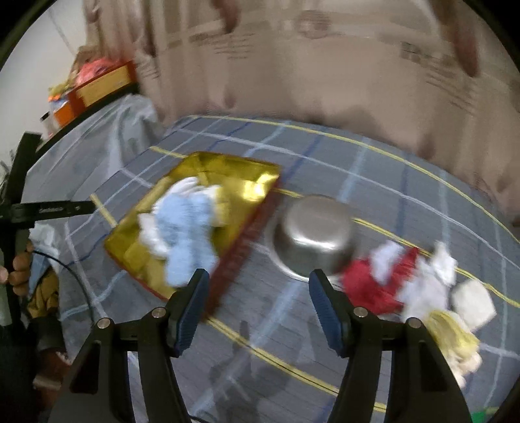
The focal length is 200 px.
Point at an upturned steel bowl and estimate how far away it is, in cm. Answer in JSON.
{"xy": [315, 234], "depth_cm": 21.5}
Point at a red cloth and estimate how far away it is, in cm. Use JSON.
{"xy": [367, 286], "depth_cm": 17.6}
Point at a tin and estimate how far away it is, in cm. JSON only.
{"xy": [227, 166], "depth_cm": 34.2}
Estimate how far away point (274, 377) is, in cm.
15.2
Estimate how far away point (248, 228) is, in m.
0.237
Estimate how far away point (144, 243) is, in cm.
24.2
